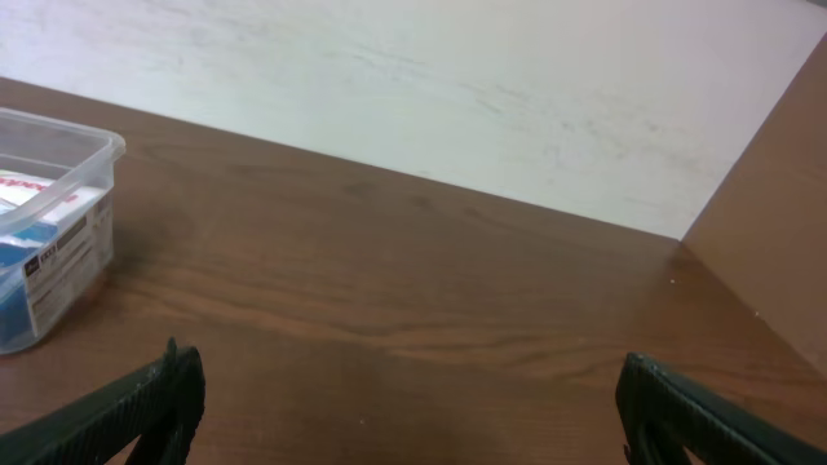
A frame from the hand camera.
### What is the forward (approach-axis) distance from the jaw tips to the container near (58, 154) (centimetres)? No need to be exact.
About 23 cm

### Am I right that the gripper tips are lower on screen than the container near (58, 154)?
Yes

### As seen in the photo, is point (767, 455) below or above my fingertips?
Below

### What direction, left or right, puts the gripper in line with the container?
Left

